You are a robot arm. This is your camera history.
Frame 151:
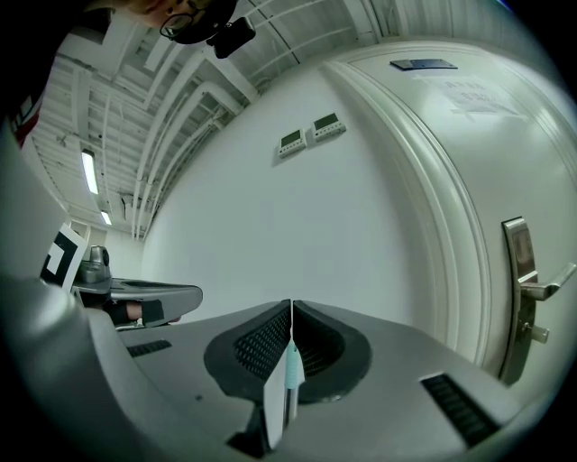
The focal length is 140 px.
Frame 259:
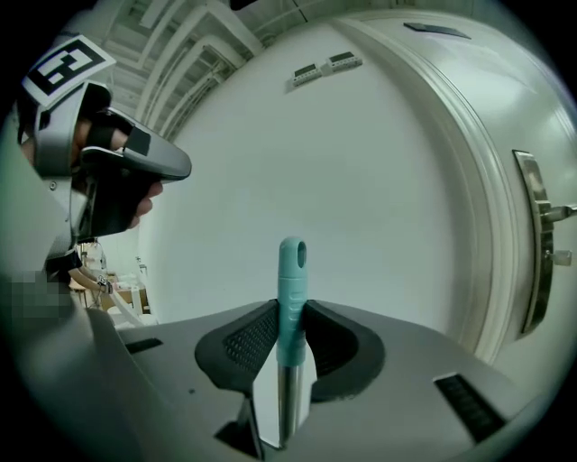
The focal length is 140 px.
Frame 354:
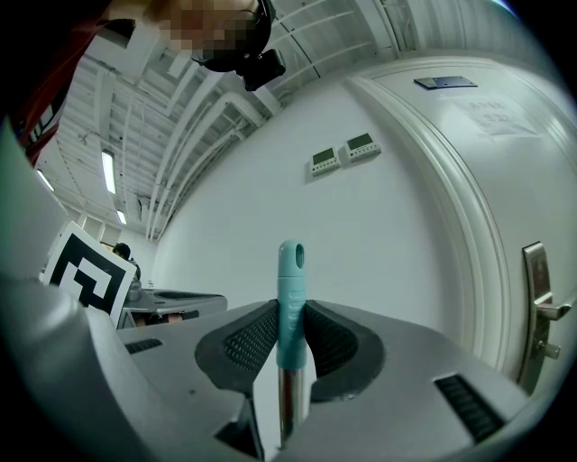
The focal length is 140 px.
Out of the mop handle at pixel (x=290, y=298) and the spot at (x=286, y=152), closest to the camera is the mop handle at pixel (x=290, y=298).
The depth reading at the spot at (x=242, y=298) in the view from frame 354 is 38.2cm.
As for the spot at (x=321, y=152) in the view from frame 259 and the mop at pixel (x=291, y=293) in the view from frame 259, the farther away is the spot at (x=321, y=152) in the view from frame 259.
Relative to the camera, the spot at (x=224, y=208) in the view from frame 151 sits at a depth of 48.2cm.
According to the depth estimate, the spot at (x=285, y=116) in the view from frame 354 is 73.1cm from the camera.
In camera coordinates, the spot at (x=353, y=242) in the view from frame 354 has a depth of 26.0cm.
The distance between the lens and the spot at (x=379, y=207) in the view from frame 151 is 21.3cm.
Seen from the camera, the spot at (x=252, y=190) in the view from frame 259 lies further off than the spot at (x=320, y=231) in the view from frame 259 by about 8.8cm.
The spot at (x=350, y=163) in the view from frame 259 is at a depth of 19.7cm.
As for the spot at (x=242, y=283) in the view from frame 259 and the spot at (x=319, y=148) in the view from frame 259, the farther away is the spot at (x=242, y=283) in the view from frame 259.
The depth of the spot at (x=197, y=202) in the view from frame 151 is 68.8cm.
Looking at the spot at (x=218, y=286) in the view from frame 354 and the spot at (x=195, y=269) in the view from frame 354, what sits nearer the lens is the spot at (x=218, y=286) in the view from frame 354.
